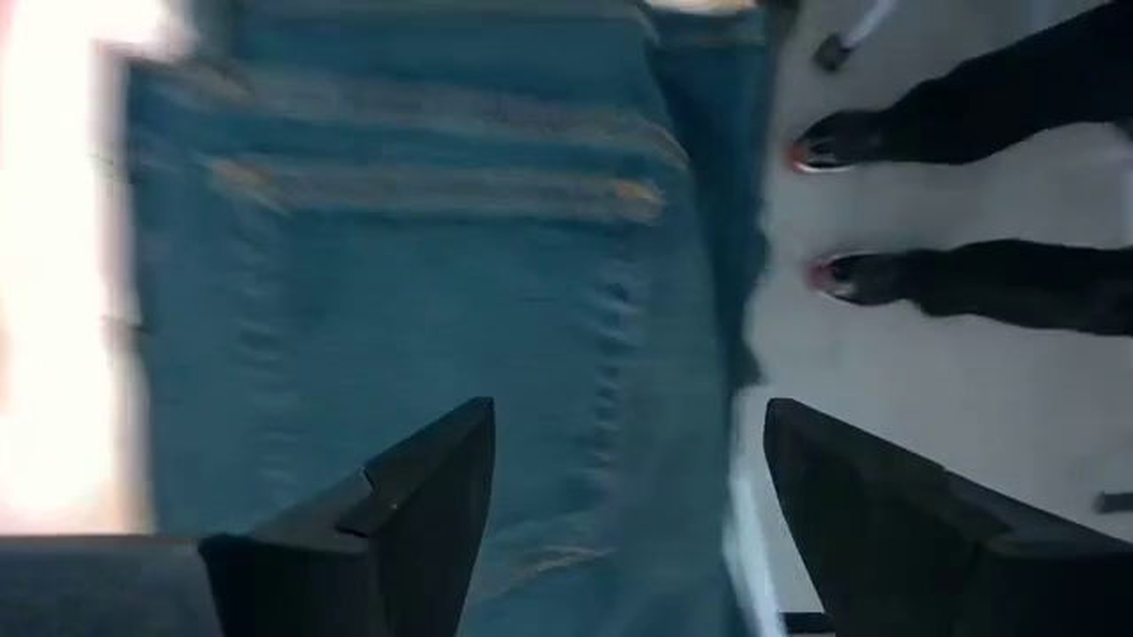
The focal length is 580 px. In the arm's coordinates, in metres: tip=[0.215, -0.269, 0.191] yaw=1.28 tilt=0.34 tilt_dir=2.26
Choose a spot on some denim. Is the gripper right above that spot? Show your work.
Denim: at (431, 259)
Spot straight below the gripper: (524, 340)
Offset right in the image ≈ -0.043 m
Offset up in the image ≈ 0.039 m
Image right, in the arm's axes = (cos(yaw), sin(yaw)) = (cos(1.28), sin(1.28)) = (0.287, 0.958)
Image up, in the arm's axes = (-sin(yaw), cos(yaw)) = (-0.958, 0.287)
Move = offset right × image right + offset up × image up = -0.043 × (0.287, 0.958) + 0.039 × (-0.958, 0.287) = (-0.050, -0.030) m
Target = tip + move = (0.215, -0.269) + (-0.050, -0.030) = (0.165, -0.299) m
Distance to move = √((-0.050)² + (-0.030)²) = 0.058 m
Lined up (within 0.02 m)? 0.058 ≥ 0.02, so no
